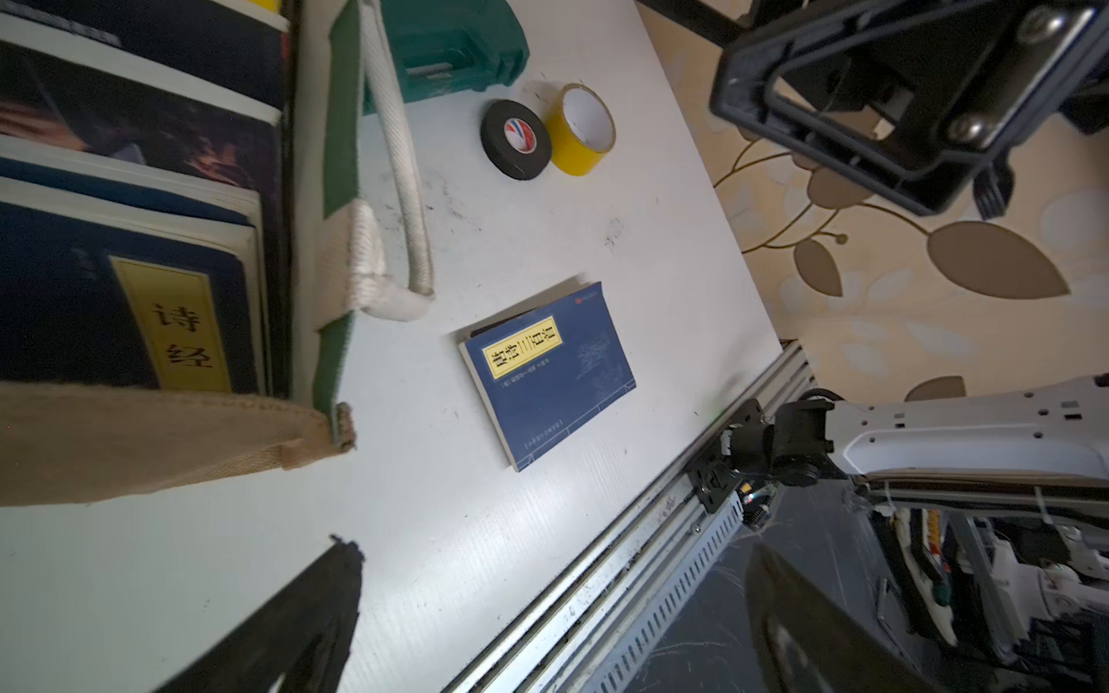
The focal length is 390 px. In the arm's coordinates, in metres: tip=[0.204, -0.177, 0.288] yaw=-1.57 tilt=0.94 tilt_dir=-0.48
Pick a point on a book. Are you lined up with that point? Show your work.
Book: pixel (549, 367)
Spot straight below the gripper: (373, 512)
Offset right in the picture ≈ 0.146 m
Offset up in the picture ≈ 0.128 m
Picture right, in the arm's axes = (cos(yaw), sin(yaw)) = (cos(-1.57), sin(-1.57)) = (0.001, -1.000)
Picture up, in the arm's axes = (-sin(yaw), cos(yaw)) = (1.000, 0.001)
Move = offset right · picture right + offset up · picture up = 0.146 · (0.001, -1.000) + 0.128 · (1.000, 0.001) = (0.128, -0.146) m
Target = tip + move = (0.204, -0.177) + (0.128, -0.146) = (0.332, -0.323) m
Length of the move = √(0.128² + (-0.146)²) = 0.194 m
Lined up (within 0.02 m)? 0.194 ≥ 0.02, so no
